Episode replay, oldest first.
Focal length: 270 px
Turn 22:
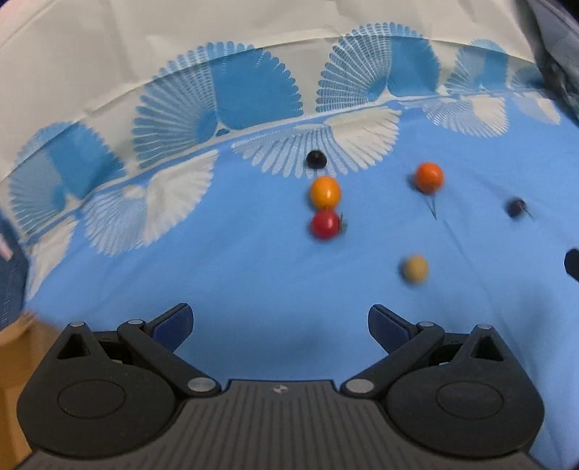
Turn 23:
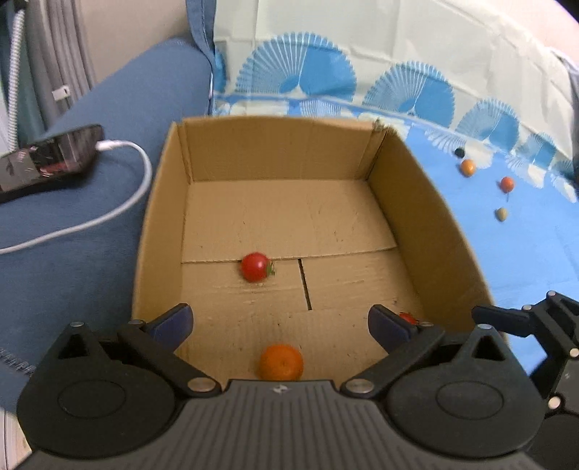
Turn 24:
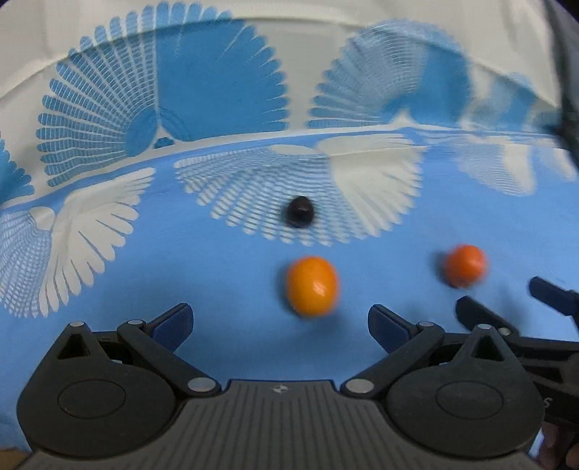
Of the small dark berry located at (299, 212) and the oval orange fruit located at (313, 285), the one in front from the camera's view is the oval orange fruit.
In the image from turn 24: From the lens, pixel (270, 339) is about 171 millimetres away.
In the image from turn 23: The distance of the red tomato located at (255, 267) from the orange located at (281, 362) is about 103 millimetres.
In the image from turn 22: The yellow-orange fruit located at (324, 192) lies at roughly 291 millimetres from the camera.
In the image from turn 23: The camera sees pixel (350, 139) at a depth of 331 millimetres.
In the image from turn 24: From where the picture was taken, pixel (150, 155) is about 244 millimetres away.
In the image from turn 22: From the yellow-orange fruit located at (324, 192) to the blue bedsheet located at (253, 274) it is 118 millimetres.
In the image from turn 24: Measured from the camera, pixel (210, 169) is 245 millimetres away.
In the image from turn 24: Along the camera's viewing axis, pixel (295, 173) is 248 millimetres out.
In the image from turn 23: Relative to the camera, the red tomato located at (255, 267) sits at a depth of 273 millimetres.
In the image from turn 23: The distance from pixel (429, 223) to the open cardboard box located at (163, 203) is 277 millimetres.
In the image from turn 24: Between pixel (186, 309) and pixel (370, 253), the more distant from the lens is pixel (370, 253).
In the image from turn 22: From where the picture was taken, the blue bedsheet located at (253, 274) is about 279 millimetres away.
